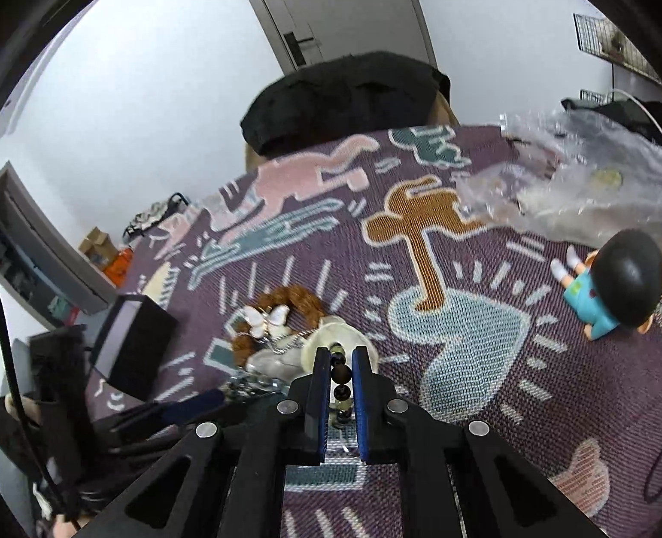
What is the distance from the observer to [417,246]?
0.782 ft

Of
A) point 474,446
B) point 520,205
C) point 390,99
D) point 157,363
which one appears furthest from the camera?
point 390,99

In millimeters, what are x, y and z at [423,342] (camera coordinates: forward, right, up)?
(177, 67, -53)

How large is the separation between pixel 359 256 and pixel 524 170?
204mm

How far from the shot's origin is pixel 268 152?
0.557m

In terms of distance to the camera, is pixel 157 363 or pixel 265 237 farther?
pixel 265 237

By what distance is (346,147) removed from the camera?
37.9cm

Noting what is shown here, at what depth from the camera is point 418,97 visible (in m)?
0.438

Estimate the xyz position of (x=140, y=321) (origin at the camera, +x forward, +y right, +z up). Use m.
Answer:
(0.236, -0.215, -0.054)

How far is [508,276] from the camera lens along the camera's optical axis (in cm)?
18.5

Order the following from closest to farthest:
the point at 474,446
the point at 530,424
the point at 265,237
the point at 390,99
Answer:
the point at 474,446, the point at 530,424, the point at 265,237, the point at 390,99

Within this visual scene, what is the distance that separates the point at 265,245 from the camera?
1.054 feet

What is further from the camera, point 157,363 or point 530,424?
point 157,363

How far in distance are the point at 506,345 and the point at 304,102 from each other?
1.927 feet

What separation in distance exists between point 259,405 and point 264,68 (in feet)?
5.320

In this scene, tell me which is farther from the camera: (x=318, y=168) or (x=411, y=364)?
(x=318, y=168)

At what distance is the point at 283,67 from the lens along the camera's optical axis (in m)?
1.160

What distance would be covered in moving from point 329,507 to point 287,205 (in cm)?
35.4

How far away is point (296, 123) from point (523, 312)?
547 millimetres

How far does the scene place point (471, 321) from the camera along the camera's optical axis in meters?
0.173

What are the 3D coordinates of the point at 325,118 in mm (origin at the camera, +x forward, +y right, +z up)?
(529, -14, 341)

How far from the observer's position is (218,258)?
34.4 centimetres

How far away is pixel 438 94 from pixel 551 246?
1.497ft
